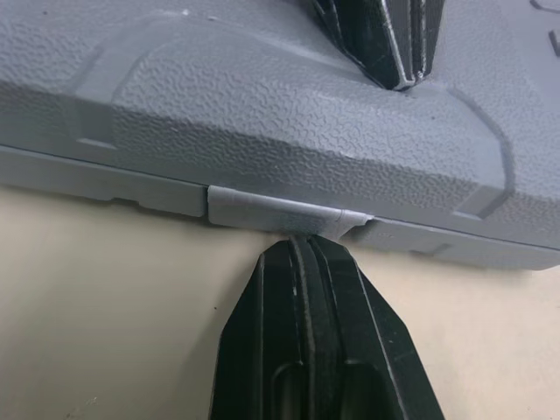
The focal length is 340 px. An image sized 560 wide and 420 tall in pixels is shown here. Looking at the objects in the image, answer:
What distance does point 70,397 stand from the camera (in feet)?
0.254

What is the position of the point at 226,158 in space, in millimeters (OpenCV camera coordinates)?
(-11, -11, 69)

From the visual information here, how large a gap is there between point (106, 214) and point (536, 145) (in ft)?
0.367

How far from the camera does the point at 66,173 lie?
7.9 centimetres

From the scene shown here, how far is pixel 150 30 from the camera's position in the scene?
69 mm

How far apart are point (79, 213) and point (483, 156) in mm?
103

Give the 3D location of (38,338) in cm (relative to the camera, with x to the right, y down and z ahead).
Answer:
(-5.7, 2.9, 8.2)

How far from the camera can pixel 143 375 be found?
82mm

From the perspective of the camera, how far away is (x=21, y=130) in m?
0.069

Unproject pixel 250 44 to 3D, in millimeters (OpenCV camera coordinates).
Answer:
(-6, -35, 73)

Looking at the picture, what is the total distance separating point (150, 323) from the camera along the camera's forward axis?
0.286 ft

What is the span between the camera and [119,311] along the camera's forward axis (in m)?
0.087

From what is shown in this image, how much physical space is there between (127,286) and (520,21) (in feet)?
0.472

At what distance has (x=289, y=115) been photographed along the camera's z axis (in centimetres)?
6.8

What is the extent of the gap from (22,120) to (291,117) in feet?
0.169

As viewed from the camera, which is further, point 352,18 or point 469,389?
point 469,389

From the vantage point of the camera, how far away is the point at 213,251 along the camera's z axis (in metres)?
0.099

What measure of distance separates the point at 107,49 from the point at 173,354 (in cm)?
6.8

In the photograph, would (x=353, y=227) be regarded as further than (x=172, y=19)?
Yes
